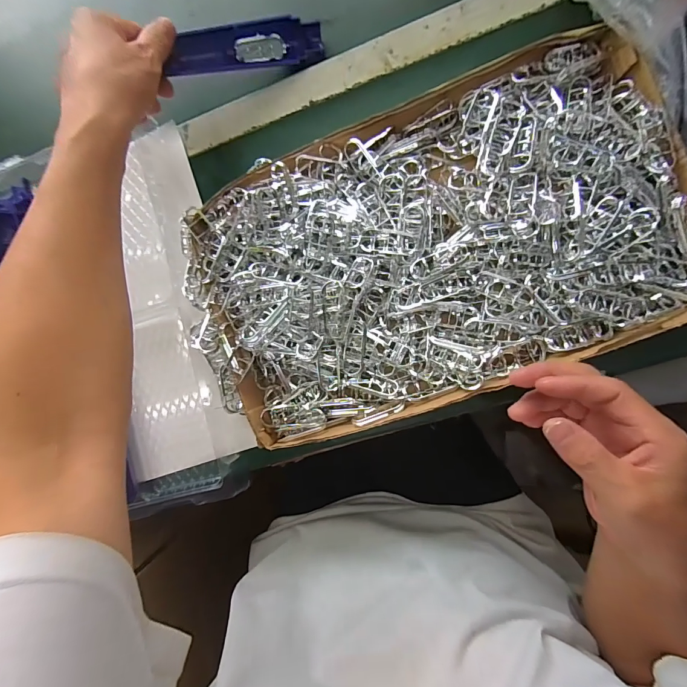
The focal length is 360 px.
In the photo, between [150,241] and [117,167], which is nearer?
[117,167]

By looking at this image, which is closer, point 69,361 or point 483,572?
point 69,361

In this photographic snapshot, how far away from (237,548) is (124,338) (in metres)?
0.481

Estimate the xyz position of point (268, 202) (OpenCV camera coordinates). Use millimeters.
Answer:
(-72, -133, 350)

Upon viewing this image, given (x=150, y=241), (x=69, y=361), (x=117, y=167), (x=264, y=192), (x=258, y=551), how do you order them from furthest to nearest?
(x=258, y=551), (x=150, y=241), (x=264, y=192), (x=117, y=167), (x=69, y=361)

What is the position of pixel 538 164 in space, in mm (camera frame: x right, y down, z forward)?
(173, -159, 329)

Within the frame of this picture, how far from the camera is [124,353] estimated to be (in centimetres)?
27.2

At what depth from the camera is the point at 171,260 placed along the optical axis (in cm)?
38.0

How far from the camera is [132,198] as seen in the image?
0.412m

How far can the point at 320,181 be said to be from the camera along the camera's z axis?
346 millimetres

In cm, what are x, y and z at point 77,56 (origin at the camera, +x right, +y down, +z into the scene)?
(-20.8, -22.3, 28.8)

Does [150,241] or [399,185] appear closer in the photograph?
[399,185]

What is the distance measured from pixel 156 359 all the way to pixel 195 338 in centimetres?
7.9

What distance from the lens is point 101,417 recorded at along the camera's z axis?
0.238m

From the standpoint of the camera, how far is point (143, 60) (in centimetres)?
30.4

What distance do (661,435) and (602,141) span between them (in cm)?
24.8

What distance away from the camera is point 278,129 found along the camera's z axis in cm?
40.6

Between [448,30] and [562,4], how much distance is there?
0.103 m

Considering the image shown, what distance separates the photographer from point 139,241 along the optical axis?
406mm

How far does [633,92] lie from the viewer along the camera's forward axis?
0.311 m

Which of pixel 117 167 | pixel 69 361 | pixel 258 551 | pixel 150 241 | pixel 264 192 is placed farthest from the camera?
pixel 258 551

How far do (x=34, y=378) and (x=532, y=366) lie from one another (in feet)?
1.079

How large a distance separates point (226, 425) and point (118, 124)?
0.917 feet
